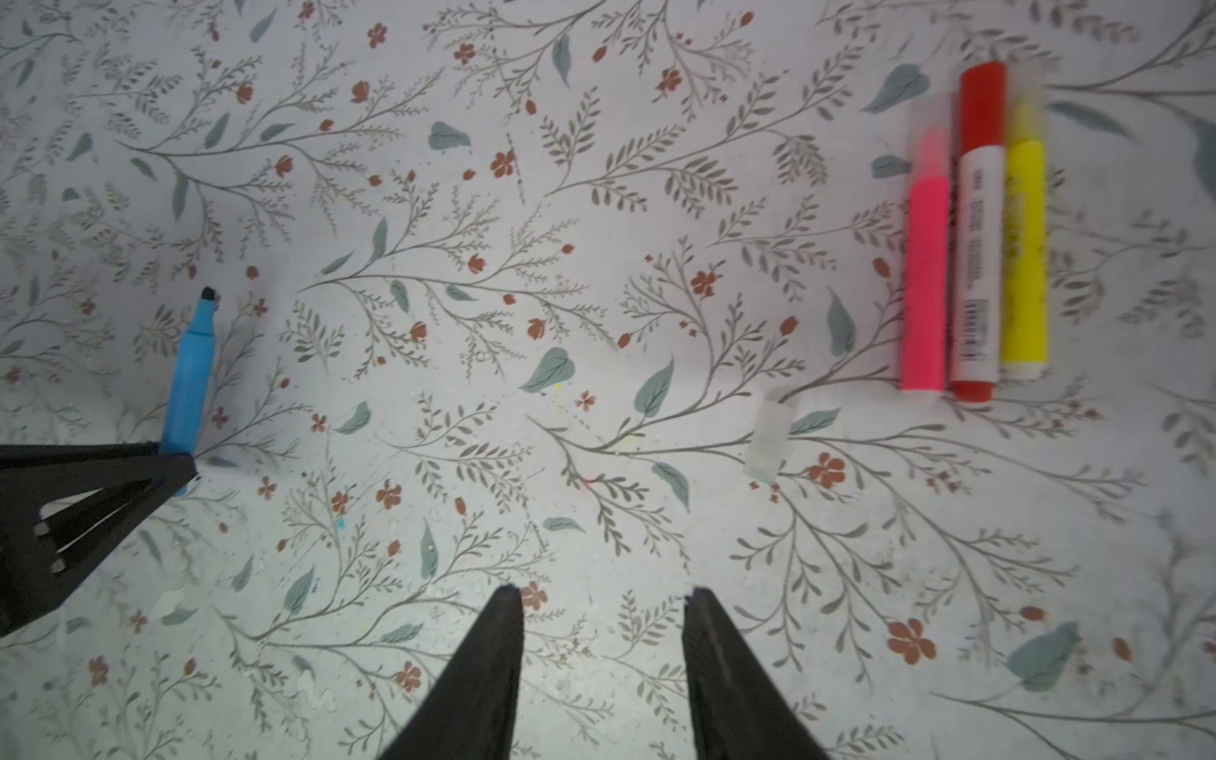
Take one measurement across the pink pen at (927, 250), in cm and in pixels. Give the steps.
Real size ≈ 14.0 cm
Edges: (922, 391), (934, 96)
Apparent size = √((934 - 922)² + (391 - 96)²) = 295 px
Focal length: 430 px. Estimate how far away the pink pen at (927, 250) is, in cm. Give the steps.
Depth = focal length · real size / apparent size = 430 · 14.0 / 295 = 20.4 cm
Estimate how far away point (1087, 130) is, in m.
0.19
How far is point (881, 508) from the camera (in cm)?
19.7
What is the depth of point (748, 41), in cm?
23.5
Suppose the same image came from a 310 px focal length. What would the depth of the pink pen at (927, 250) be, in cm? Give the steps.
Depth = focal length · real size / apparent size = 310 · 14.0 / 295 = 14.7 cm
